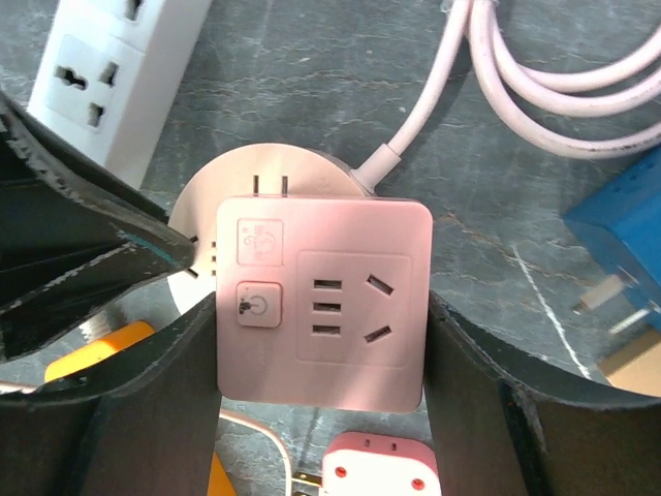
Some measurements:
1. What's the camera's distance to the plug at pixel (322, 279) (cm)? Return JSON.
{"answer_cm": 12.0}
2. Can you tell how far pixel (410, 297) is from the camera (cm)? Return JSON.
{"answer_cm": 11.8}
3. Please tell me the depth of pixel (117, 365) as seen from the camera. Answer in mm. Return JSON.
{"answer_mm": 86}
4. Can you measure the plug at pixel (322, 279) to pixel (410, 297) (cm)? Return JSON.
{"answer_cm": 2.4}
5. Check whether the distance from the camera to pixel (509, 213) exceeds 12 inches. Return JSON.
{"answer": false}
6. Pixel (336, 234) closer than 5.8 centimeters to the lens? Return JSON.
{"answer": false}
